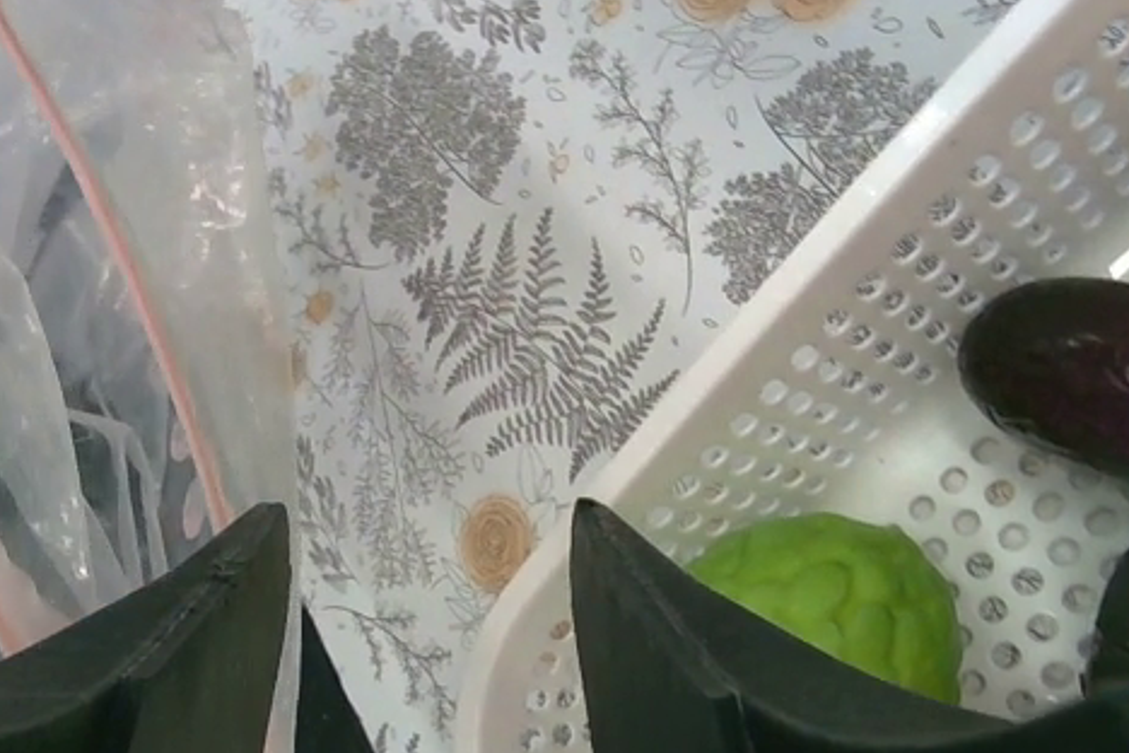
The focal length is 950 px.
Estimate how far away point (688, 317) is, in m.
0.340
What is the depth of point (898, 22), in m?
0.301
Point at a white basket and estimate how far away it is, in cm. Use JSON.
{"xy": [826, 404], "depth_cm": 25.6}
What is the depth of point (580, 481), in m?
0.364
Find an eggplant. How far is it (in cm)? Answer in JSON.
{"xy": [1089, 368], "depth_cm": 21.0}
